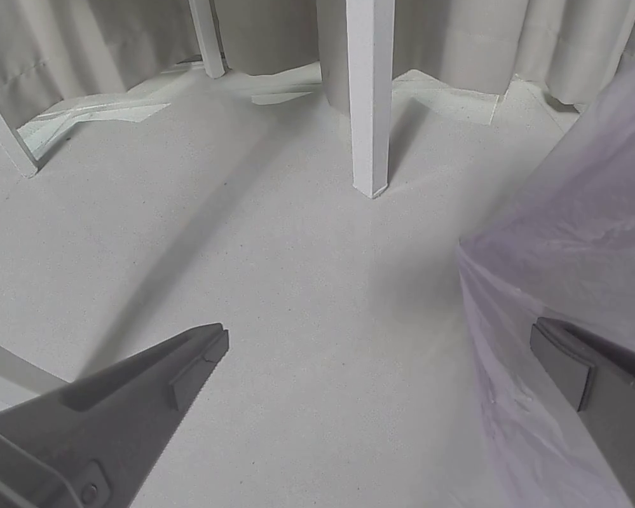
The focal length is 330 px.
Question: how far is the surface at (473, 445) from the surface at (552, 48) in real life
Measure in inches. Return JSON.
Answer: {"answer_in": 19}

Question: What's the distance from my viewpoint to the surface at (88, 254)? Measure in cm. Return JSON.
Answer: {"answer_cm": 33}

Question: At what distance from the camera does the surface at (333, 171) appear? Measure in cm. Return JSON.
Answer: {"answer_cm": 35}

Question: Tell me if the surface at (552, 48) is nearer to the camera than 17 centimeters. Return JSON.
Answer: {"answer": false}

